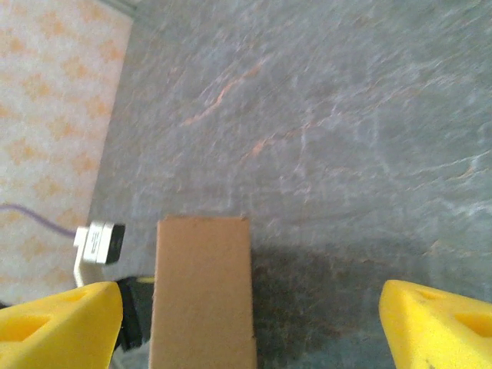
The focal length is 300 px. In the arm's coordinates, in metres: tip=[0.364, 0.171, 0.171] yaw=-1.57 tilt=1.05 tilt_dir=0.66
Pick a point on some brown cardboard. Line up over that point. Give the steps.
Brown cardboard: pixel (202, 315)
Spot straight below the gripper: (421, 284)
Offset right in the image ≈ -0.039 m
Offset up in the image ≈ -0.010 m
Image right, in the arm's axes = (cos(yaw), sin(yaw)) = (cos(-1.57), sin(-1.57)) = (0.001, -1.000)
Image up, in the arm's axes = (-sin(yaw), cos(yaw)) = (1.000, 0.001)
Move = offset right × image right + offset up × image up = -0.039 × (0.001, -1.000) + (-0.010) × (1.000, 0.001) = (-0.010, 0.039) m
Goal = tip + move = (0.364, 0.171) + (-0.010, 0.039) = (0.354, 0.210) m
Distance to move = √((-0.010)² + 0.039²) = 0.040 m
Lined up to begin with (within 0.02 m)? 0.040 ≥ 0.02, so no
